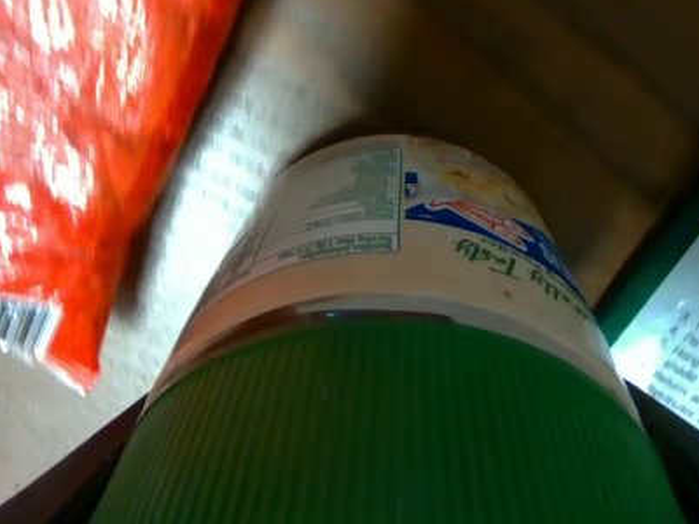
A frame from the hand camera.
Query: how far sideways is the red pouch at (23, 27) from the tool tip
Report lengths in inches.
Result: Just about 1.9 inches to the left.
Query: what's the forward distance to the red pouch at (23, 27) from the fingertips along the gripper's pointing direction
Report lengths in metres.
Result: 0.009 metres from the fingertips.
